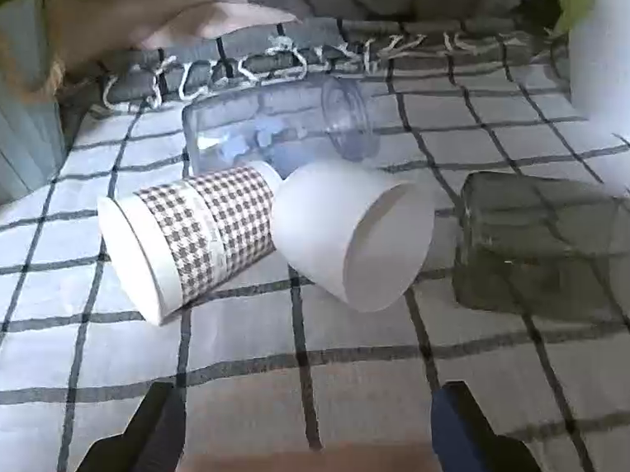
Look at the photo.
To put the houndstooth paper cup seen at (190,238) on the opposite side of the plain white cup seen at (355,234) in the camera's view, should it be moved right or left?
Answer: Right
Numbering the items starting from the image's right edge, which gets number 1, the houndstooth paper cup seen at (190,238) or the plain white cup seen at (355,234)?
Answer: The plain white cup
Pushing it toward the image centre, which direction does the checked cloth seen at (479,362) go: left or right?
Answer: Left
